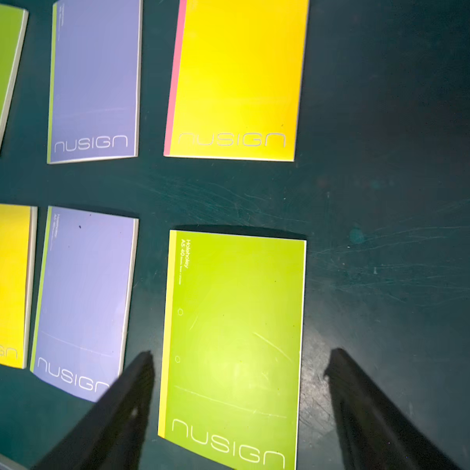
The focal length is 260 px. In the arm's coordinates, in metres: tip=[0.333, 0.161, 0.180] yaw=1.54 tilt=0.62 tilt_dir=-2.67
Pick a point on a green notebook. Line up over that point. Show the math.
Green notebook: at (235, 346)
Spot straight below the gripper: (293, 295)
Error right in the image ≈ -0.059 m
Error up in the image ≈ -0.053 m
Image right, in the arm's axes = (cos(yaw), sin(yaw)) = (cos(1.54), sin(1.54)) = (0.031, 1.000)
Image up, in the arm's axes = (-sin(yaw), cos(yaw)) = (-1.000, 0.031)
Move = error right × image right + error up × image up = -0.059 × (0.031, 1.000) + (-0.053) × (-1.000, 0.031) = (0.051, -0.061) m
Goal = tip + move = (0.333, 0.161) + (0.051, -0.061) = (0.384, 0.100) m
Length of the move = √(0.051² + (-0.061)²) = 0.080 m
Lined up to begin with (within 0.02 m)? 0.080 ≥ 0.02, so no
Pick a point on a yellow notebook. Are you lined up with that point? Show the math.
Yellow notebook: at (239, 73)
Spot straight below the gripper: (293, 295)
Error right in the image ≈ -0.053 m
Error up in the image ≈ 0.213 m
Image right, in the arm's axes = (cos(yaw), sin(yaw)) = (cos(1.54), sin(1.54)) = (0.031, 1.000)
Image up, in the arm's axes = (-sin(yaw), cos(yaw)) = (-1.000, 0.031)
Move = error right × image right + error up × image up = -0.053 × (0.031, 1.000) + 0.213 × (-1.000, 0.031) = (-0.215, -0.046) m
Goal = tip + move = (0.333, 0.161) + (-0.215, -0.046) = (0.118, 0.115) m
Length of the move = √((-0.215)² + (-0.046)²) = 0.220 m
Lined up (within 0.02 m)? 0.220 ≥ 0.02, so no
